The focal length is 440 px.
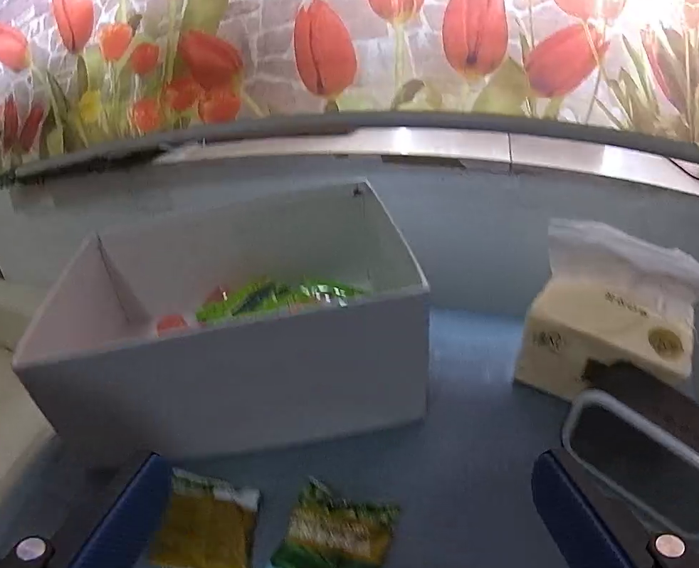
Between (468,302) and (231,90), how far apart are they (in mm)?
366

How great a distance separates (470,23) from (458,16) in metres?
0.012

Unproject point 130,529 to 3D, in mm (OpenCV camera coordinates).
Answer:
(-47, 51, 74)

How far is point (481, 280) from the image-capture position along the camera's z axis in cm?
49.9

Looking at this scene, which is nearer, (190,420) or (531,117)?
(190,420)

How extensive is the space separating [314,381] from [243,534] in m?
0.111

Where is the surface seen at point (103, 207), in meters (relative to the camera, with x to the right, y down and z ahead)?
(-0.408, -0.136, 0.642)

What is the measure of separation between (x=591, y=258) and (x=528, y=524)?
0.186 meters

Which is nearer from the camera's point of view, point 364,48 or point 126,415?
point 126,415

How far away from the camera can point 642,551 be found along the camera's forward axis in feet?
0.182

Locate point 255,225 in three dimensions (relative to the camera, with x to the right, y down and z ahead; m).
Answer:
(-0.093, -0.059, 0.428)

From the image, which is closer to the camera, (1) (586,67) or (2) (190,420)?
(2) (190,420)

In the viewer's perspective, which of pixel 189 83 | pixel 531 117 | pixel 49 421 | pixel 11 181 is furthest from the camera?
pixel 11 181

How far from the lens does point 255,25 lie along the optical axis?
38.6 centimetres

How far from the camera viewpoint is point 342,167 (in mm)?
491

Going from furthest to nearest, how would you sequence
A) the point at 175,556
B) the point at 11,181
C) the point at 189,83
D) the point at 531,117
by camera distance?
the point at 11,181
the point at 189,83
the point at 531,117
the point at 175,556

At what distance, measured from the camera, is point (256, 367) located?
263mm

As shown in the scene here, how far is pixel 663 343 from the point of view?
0.823 feet

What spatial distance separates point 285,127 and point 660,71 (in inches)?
14.90

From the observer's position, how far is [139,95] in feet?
1.491

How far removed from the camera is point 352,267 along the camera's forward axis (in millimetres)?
470

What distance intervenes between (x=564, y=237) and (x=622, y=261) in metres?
0.046

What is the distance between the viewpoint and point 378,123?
1.334 ft
